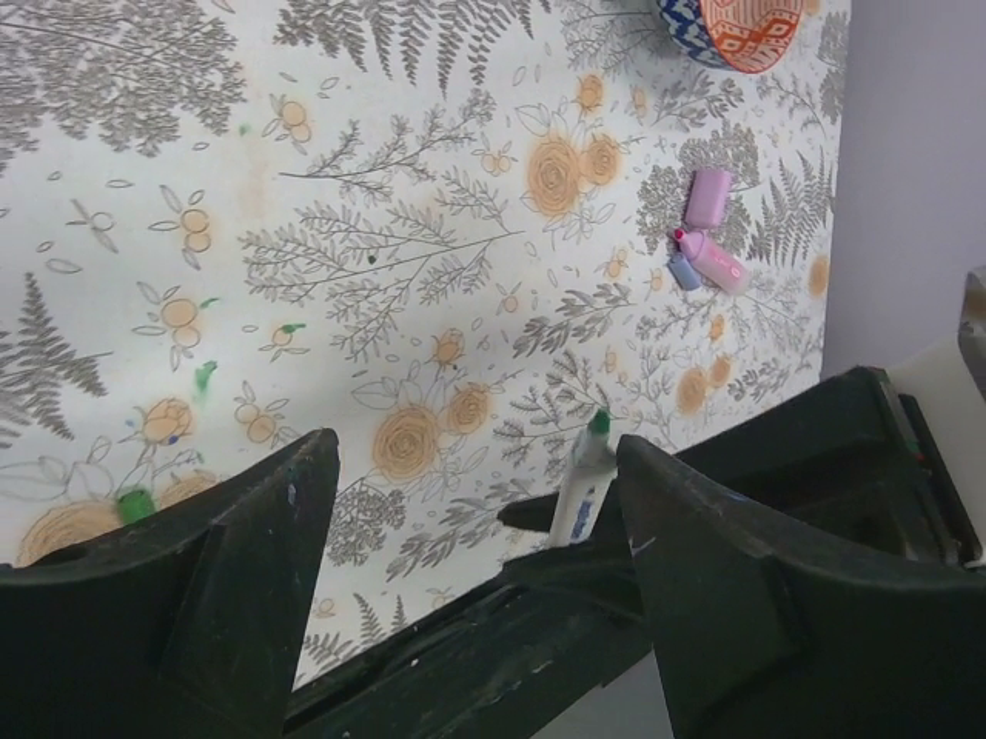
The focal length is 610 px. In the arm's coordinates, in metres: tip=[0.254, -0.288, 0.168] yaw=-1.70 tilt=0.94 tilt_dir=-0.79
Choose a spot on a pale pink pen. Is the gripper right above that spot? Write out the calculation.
Pale pink pen: pixel (700, 250)
Where the gripper would land: (257, 368)
Offset right in the picture ~ 0.304 m
Offset up in the picture ~ 0.056 m
Picture right, in the arm's axes = (cos(yaw), sin(yaw)) = (cos(-1.70), sin(-1.70)) = (-0.129, -0.992)
Picture up, in the arm's axes = (-sin(yaw), cos(yaw)) = (0.992, -0.129)
Move = offset right * picture right + offset up * picture up = 0.304 * (-0.129, -0.992) + 0.056 * (0.992, -0.129) = (0.016, -0.309) m
Goal = tip + move = (0.254, -0.288) + (0.016, -0.309) = (0.270, -0.597) m
Distance to move = sqrt(0.016**2 + (-0.309)**2) = 0.309 m
Lined up (within 0.02 m)? 0.309 >= 0.02, so no
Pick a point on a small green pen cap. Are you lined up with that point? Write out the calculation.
Small green pen cap: pixel (134, 504)
Where the gripper would land: (257, 368)
Offset right in the picture ~ -0.052 m
Offset up in the picture ~ -0.049 m
Picture right, in the arm's axes = (cos(yaw), sin(yaw)) = (cos(-1.70), sin(-1.70)) = (-0.129, -0.992)
Picture up, in the arm's axes = (-sin(yaw), cos(yaw)) = (0.992, -0.129)
Move = offset right * picture right + offset up * picture up = -0.052 * (-0.129, -0.992) + (-0.049) * (0.992, -0.129) = (-0.042, 0.058) m
Goal = tip + move = (0.254, -0.288) + (-0.042, 0.058) = (0.212, -0.230) m
Distance to move = sqrt((-0.042)**2 + 0.058**2) = 0.072 m
Lined up (within 0.02 m)? 0.072 >= 0.02, so no
